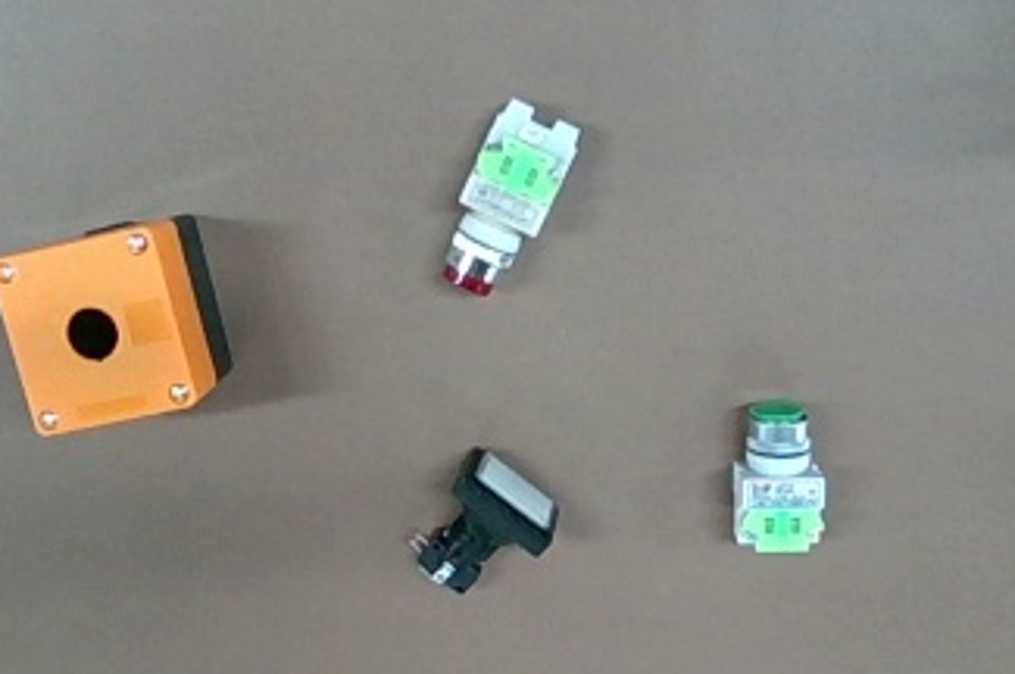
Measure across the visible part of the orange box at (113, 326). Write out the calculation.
True size ≈ 7.7 cm
Edges: (89, 235), (138, 416)
Apparent size = √((138 - 89)² + (416 - 235)²) = 188 px
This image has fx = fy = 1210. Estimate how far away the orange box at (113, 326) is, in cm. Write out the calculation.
Depth = focal length · true size / apparent size = 1210 · 7.7 / 188 = 49.6 cm
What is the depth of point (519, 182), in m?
0.52
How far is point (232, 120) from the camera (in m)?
0.54
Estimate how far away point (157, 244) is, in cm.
49.3
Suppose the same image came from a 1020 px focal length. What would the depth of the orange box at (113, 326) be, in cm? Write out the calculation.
Depth = focal length · true size / apparent size = 1020 · 7.7 / 188 = 41.8 cm
